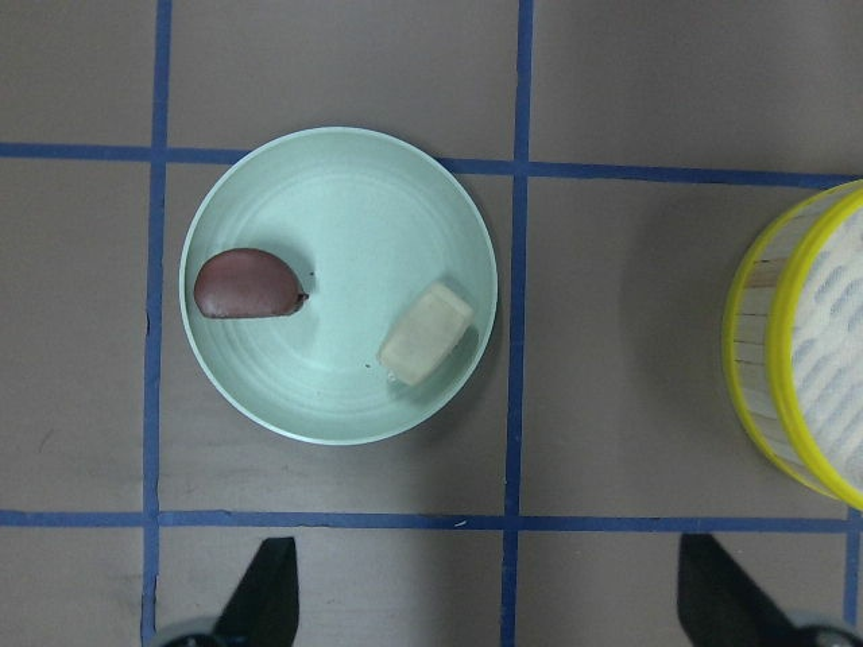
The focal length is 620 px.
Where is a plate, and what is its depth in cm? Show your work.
Pixel: (372, 223)
Opposite edges: (338, 127), (338, 444)
Apparent size = 444 - 127 = 317 px
Real size ≈ 20.0 cm
Distance = focal length × real size / apparent size = 620 × 20.0 / 317 = 39.1 cm
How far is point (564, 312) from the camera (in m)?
0.424
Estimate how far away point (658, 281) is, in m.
0.426
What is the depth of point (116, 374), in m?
0.413
